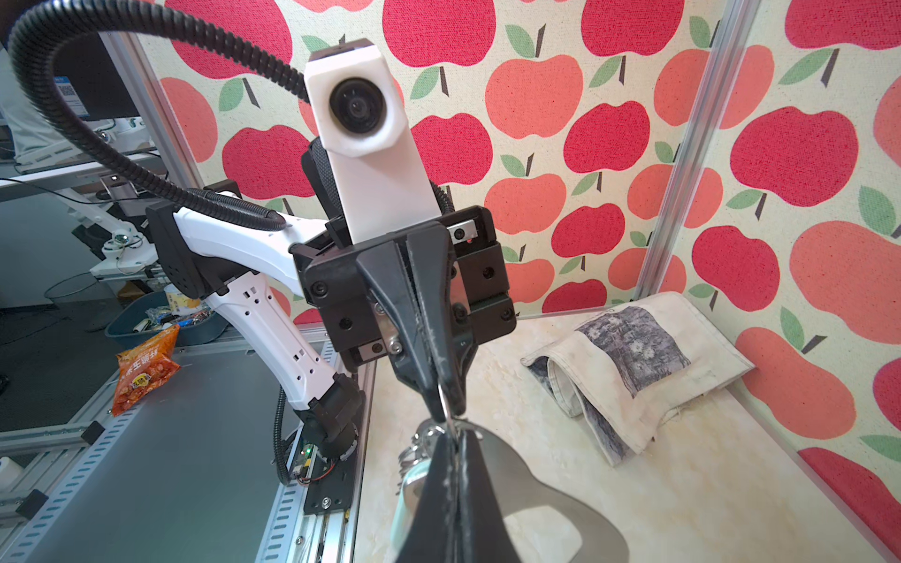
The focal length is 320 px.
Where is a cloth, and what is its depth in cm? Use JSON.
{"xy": [649, 354], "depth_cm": 60.7}
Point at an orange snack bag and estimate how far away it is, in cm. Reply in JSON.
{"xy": [148, 366], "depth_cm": 65.4}
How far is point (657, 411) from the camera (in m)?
0.564
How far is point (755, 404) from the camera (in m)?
0.606
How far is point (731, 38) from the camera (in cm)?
54.4
